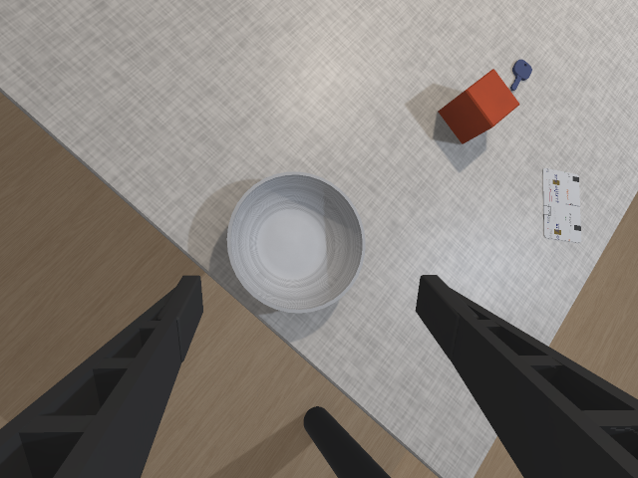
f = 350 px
### How much distance lies between the key seen at (520, 73) and the cube seen at (478, 107), point to point (cm)? Reply in plain English.
roughly 13.8 cm

### The cube seen at (478, 107) closer than 80 cm to the lens? Answer yes or no.
yes

### camera to the bowl seen at (296, 242) distance pls
(in cm) Reply in plain English.
I'd estimate 34.3 cm.

### camera to the spot at (175, 464) distance pls
(in cm) Reply in plain English.
The depth is 99.6 cm.

### Is the card seen at (561, 205) more than 57 cm from where the picture was taken? Answer yes or no.
no

### Quick sanity check: the key seen at (520, 73) more than 20 cm out from the camera? Answer yes or no.
yes

### The spot at (397, 298) — depth (cm)? Reply in plain English.
37.2 cm from the camera.

### Please compute the straight-line distance between the spot at (175, 464) and the bowl seen at (296, 242). (in cm) Reply in plain English.
I'd say 100.7 cm.

